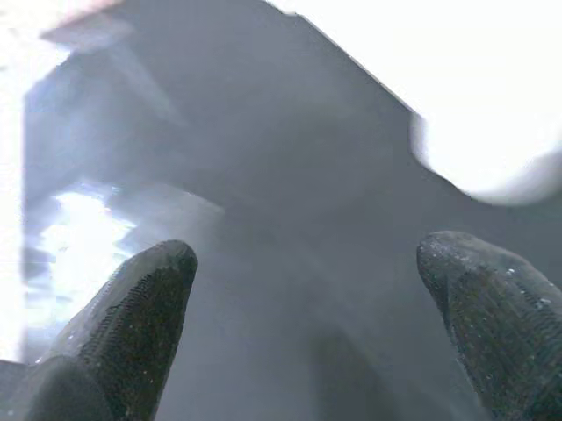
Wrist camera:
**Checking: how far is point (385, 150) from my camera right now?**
22.3 centimeters, roughly.

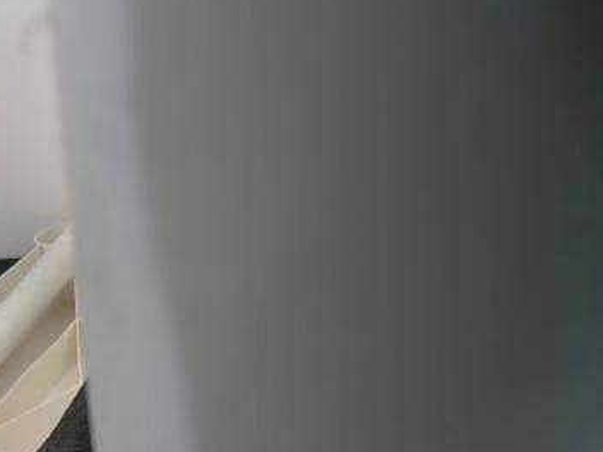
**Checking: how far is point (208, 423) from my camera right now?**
6.2 centimeters, roughly.

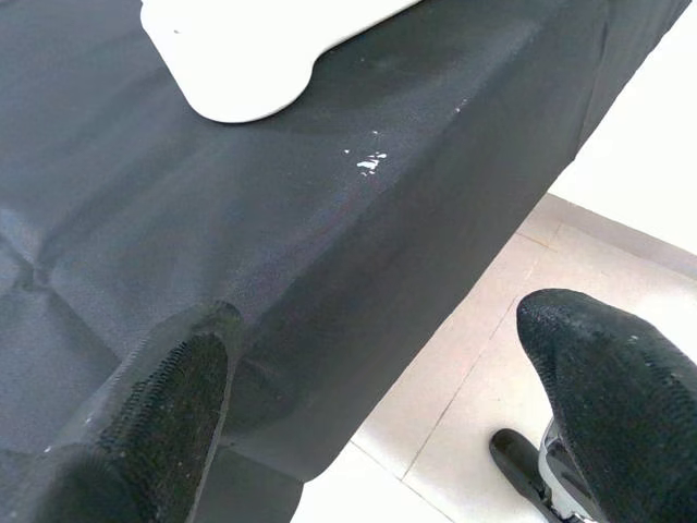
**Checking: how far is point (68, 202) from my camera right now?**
18.1 centimeters, roughly.

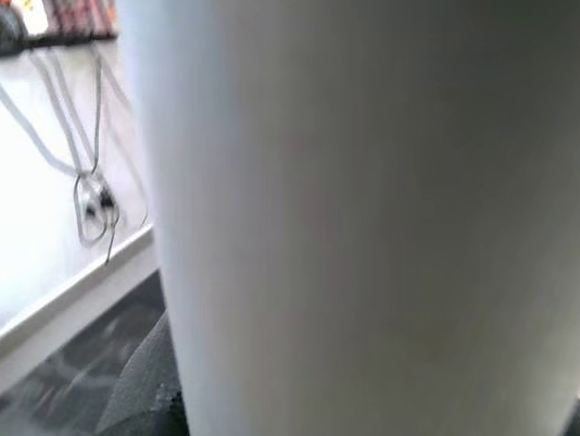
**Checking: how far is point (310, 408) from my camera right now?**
5.5 centimeters, roughly.

